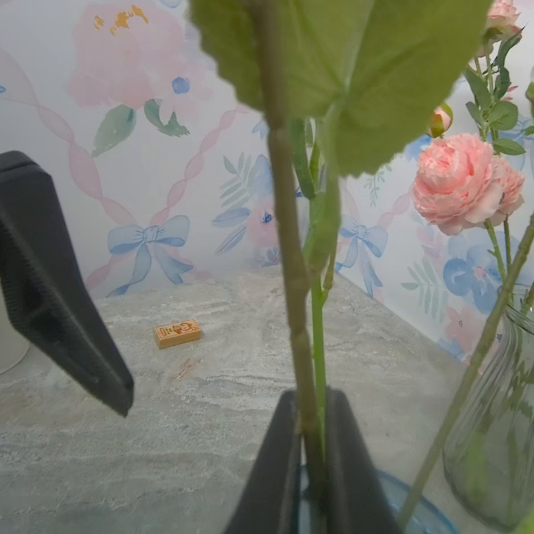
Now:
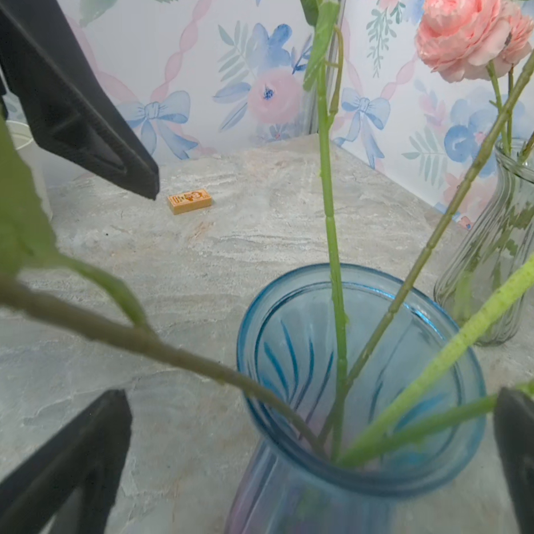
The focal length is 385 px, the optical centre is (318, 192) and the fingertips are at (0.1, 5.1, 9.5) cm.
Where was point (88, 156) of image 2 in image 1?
[61, 353]
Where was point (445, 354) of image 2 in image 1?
out of view
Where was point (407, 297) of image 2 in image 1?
[416, 510]
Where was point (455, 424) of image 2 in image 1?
out of view
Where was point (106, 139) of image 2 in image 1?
[80, 344]
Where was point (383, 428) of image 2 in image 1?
out of view
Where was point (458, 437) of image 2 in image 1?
out of view
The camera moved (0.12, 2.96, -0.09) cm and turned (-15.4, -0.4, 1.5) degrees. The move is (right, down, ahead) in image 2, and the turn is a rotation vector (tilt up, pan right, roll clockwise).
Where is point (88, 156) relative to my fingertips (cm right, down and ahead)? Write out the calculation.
In image 1: (61, 353)
Lens distortion: small, but non-square pixels can throw off triangulation
Estimated depth ≈ 15.5 cm
Right of the camera ≈ -9.2 cm
Down from the camera ≈ -1.3 cm
From the fingertips = (right, down, depth) - fingertips = (-9.2, -1.3, 15.5) - (0.1, 5.1, 9.5) = (-9.3, -6.4, 6.0) cm
Is that point where the fingertips would close? no
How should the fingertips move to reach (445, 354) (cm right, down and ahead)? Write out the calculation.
In image 1: out of view, so can't triangulate
Estimated depth ≈ 17.0 cm
Right of the camera ≈ 5.7 cm
Down from the camera ≈ 6.7 cm
From the fingertips = (right, down, depth) - fingertips = (5.7, 6.7, 17.0) - (0.1, 5.1, 9.5) = (5.6, 1.6, 7.5) cm
Is that point where the fingertips would close? no
